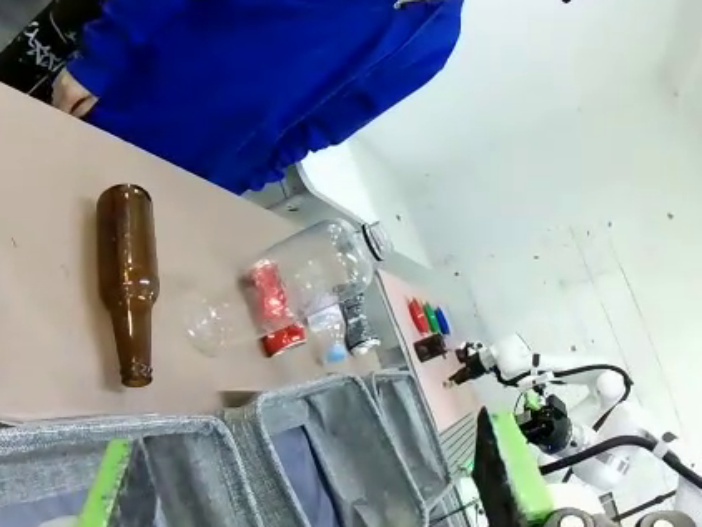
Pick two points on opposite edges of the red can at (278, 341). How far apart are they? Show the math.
Actual size ≈ 5.8 cm
Endpoints: (263, 348), (305, 331)
Apparent size = √((305 - 263)² + (348 - 331)²) = 45 px
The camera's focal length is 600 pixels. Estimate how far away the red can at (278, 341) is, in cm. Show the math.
Distance from the camera = focal length × actual size / apparent size = 600 × 5.8 / 45 = 77.3 cm
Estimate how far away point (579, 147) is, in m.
3.139
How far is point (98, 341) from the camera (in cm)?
49.3
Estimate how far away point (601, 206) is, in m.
3.084
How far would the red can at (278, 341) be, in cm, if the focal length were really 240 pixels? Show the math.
Distance from the camera = focal length × actual size / apparent size = 240 × 5.8 / 45 = 30.9 cm
